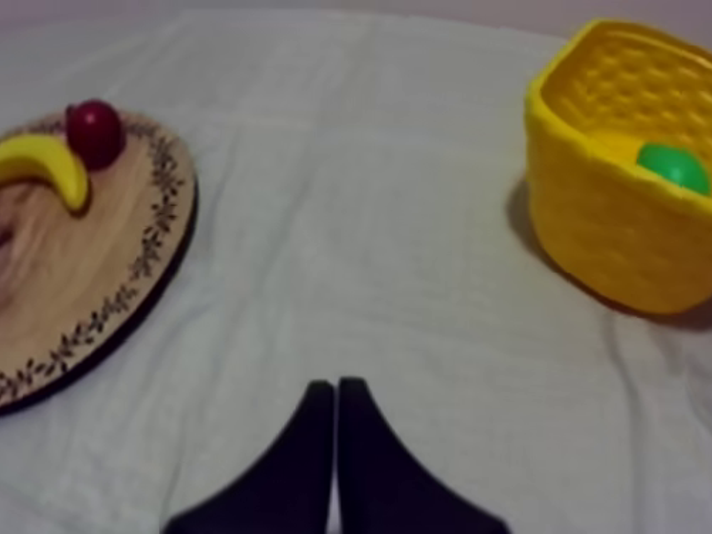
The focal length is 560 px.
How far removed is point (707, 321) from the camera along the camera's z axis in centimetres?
30.7

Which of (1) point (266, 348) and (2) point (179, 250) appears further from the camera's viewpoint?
(2) point (179, 250)

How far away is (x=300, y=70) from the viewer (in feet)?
1.601

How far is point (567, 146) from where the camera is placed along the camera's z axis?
10.37 inches

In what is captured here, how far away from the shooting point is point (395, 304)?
12.52 inches

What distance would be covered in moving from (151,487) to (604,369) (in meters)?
0.251

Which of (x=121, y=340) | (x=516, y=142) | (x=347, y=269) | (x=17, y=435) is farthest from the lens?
(x=516, y=142)

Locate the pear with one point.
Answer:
(671, 168)

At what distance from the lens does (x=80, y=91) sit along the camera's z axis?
486mm

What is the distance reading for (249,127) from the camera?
431 mm

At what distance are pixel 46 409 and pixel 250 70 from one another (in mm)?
355

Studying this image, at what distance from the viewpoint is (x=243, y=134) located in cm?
42.6

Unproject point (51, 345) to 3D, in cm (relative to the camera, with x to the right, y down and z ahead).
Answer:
(-17.8, 4.6, 28.6)

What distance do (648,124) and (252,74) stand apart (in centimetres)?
35.5

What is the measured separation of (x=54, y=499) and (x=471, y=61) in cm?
49.2

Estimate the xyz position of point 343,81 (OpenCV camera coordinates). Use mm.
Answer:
(-11, -165, 473)

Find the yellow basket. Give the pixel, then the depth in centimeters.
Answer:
(631, 220), 26.1 centimeters

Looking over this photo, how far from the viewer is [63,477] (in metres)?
0.243

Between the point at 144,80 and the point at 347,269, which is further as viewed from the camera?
the point at 144,80
